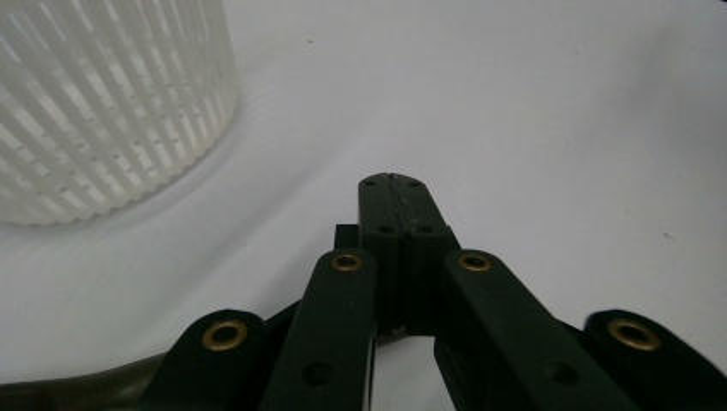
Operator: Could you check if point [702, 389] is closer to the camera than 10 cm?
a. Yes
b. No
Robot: a
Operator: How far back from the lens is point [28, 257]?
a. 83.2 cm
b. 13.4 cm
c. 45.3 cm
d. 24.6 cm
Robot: b
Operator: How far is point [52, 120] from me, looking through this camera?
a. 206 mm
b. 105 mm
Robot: b
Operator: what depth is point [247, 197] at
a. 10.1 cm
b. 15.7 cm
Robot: b
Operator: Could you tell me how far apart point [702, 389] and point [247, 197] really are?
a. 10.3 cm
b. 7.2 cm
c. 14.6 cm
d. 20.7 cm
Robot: c
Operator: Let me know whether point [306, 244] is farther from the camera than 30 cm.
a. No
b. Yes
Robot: a
